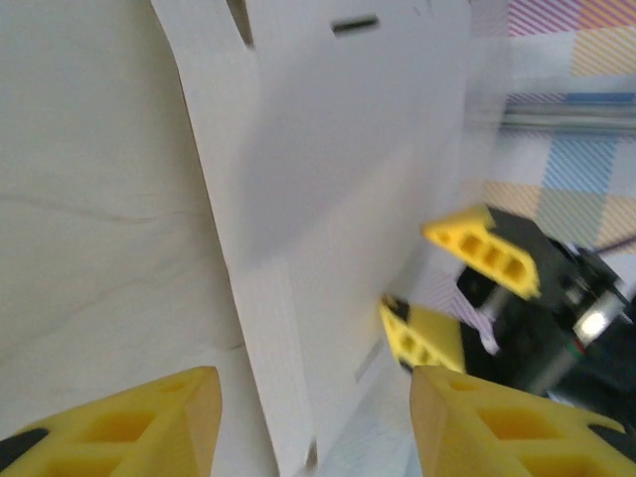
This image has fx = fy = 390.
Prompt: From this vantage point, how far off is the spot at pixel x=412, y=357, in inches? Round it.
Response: 9in.

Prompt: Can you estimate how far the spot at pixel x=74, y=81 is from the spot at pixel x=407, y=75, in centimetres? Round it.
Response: 22cm.

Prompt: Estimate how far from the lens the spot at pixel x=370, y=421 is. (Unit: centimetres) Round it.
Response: 34cm.

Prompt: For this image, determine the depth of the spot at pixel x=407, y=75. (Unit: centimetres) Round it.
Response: 26cm.

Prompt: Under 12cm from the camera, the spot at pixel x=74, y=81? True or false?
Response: True.

